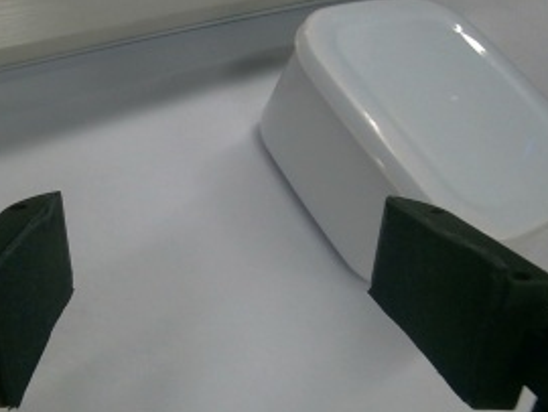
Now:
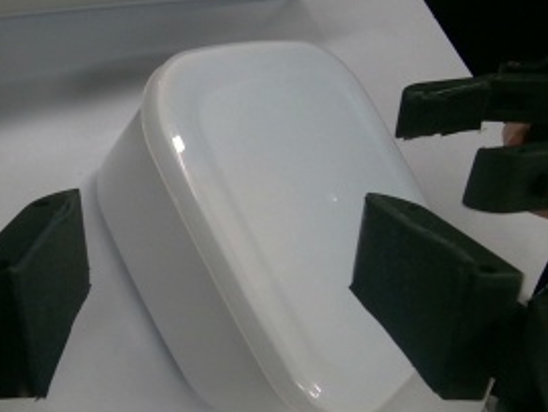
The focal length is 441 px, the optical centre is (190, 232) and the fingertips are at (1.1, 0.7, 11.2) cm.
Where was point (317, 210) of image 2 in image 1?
[441, 103]
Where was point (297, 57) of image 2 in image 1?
[409, 7]
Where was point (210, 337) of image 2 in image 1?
[363, 211]
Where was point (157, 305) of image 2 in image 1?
[315, 204]
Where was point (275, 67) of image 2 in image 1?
[392, 14]
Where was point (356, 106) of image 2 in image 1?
[466, 36]
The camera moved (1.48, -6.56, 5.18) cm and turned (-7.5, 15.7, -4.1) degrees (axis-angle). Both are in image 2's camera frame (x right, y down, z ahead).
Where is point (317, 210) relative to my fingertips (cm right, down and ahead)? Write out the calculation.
Same point in image 1: (441, 103)
Lens distortion: small
Corrected for the turn = (441, 103) rotated by (7.5, -15.7, 4.1) degrees = (316, 69)
Disparity in y = 69 − 210 = -141 px
Pixels from centre = 69 − 232 = -163 px
Depth = (focal length × move down − pixels from centre × move ahead) / disparity = (441 × (-6.56) − (-163) × 5.18) / (-141) = (-2892.96 − (-844.34)) / (-141) = -2048.62 / (-141) = 14.5 cm
Right of the camera = (x − centre x) × depth / focal length = (317 − 190) × 14.5 / 441 = 4.2 cm
Down from the camera = (y − centre y) × depth / focal length = (210 − 232) × 14.5 / 441 = -0.7 cm
Offset = (right, down, depth) − fingertips = (4.2, -0.7, 14.5) − (1.1, 0.7, 11.2) = (3.1, -1.4, 3.3) cm
Would closing now pinch that exact spot? no
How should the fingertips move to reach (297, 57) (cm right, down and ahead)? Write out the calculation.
Same point in image 1: (409, 7)
Lens distortion: small
Corrected for the turn = (409, 7) rotated by (7.5, -15.7, 4.1) degrees = (300, -32)
Disparity in y = -32 − 57 = -89 px
Pixels from centre = -32 − 232 = -264 px
Depth = (focal length × move down − pixels from centre × move ahead) / disparity = (441 × (-6.56) − (-264) × 5.18) / (-89) = (-2892.96 − (-1367.52)) / (-89) = -1525.44 / (-89) = 17.1 cm
Right of the camera = (x − centre x) × depth / focal length = (297 − 190) × 17.1 / 441 = 4.1 cm
Down from the camera = (y − centre y) × depth / focal length = (57 − 232) × 17.1 / 441 = -6.8 cm
Offset = (right, down, depth) − fingertips = (4.1, -6.8, 17.1) − (1.1, 0.7, 11.2) = (3.0, -7.5, 5.9) cm
Would closing now pinch that exact spot? no
